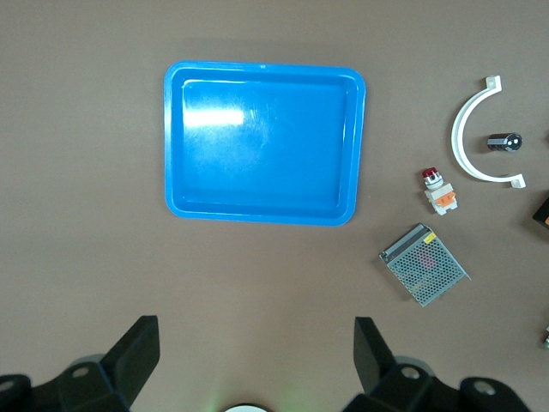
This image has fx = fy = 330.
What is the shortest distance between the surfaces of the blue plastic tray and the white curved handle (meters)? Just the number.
0.158
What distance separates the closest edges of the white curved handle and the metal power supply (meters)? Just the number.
0.114
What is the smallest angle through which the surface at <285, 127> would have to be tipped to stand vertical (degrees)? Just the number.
90
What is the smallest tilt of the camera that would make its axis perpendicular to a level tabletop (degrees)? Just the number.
11
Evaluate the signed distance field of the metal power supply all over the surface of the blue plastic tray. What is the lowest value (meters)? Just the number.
0.093
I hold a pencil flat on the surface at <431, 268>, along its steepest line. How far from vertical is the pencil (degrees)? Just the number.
88
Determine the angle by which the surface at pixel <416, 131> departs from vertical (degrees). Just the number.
90
